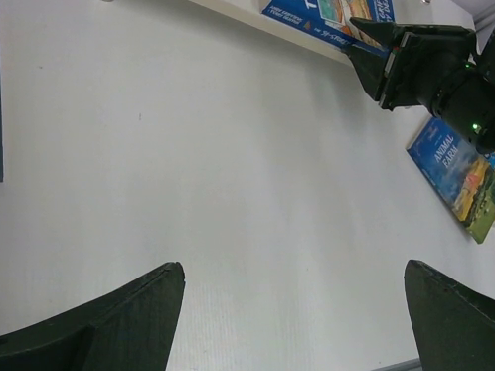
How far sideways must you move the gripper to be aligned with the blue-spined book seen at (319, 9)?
1.1 inches to the right.

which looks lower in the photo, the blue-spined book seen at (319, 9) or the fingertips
The fingertips.

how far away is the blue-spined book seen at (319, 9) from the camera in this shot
16.5 inches.

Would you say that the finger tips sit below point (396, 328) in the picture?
No.

